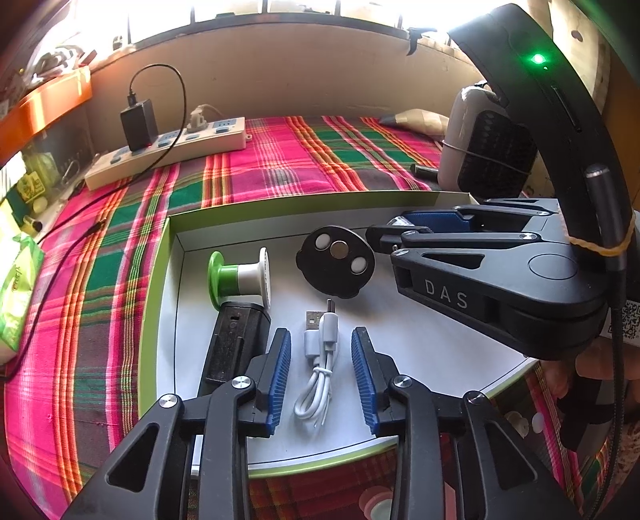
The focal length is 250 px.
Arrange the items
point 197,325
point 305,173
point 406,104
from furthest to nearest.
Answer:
1. point 406,104
2. point 305,173
3. point 197,325

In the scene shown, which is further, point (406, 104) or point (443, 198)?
point (406, 104)

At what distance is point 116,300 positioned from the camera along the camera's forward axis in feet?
0.437

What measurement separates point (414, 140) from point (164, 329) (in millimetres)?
432

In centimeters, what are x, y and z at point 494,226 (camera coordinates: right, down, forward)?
(10.5, -2.7, 11.9)

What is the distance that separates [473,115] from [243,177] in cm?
23.5

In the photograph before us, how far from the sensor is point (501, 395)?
0.111m

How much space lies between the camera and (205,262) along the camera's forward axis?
0.515 feet

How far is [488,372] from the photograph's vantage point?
0.121 meters

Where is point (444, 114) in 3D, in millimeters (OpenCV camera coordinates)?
(316, -400, 473)

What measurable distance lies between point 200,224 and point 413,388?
0.151 metres

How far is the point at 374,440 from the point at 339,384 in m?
0.035

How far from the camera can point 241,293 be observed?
12.4cm

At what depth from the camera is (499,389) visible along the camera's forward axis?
85 millimetres

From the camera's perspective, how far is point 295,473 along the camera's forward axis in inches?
2.48

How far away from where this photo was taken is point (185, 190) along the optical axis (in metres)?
0.214

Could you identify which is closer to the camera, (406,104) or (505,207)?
(505,207)

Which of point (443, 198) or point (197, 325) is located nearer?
point (197, 325)

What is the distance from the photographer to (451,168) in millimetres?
212

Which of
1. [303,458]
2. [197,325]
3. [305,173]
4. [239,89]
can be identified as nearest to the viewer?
[303,458]

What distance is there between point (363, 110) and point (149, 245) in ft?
1.621

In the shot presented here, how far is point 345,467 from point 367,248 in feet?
0.400

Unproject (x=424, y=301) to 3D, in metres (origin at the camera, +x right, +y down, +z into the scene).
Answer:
(0.041, 0.012, 0.089)
